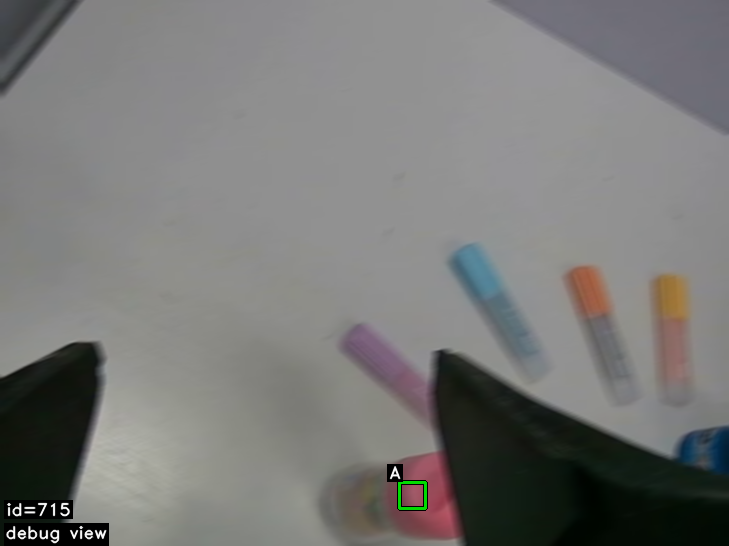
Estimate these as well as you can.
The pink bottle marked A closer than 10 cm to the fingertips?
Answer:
No.
